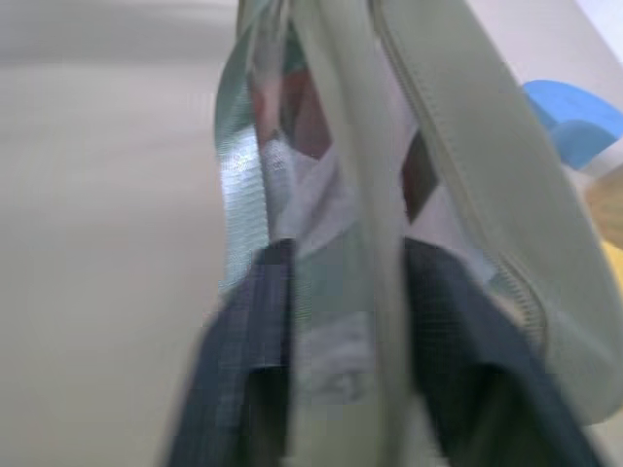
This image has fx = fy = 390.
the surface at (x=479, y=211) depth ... 0.11 m
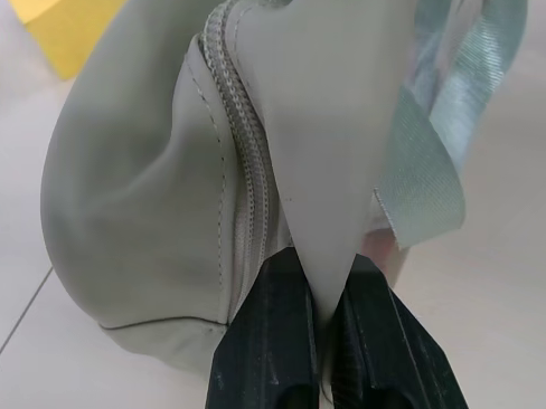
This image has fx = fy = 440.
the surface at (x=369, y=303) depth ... 0.07 m
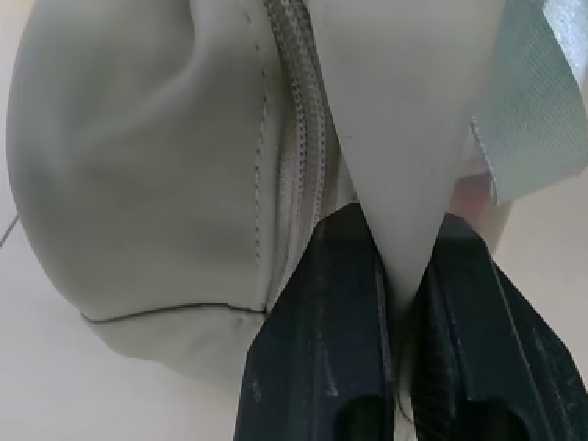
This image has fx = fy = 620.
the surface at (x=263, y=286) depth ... 0.12 m
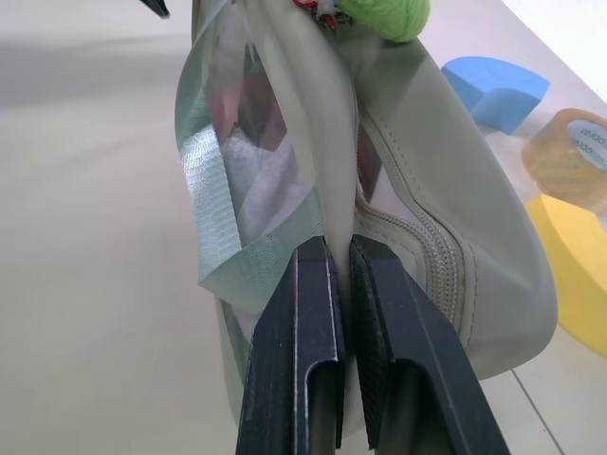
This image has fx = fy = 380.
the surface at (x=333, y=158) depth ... 0.10 m
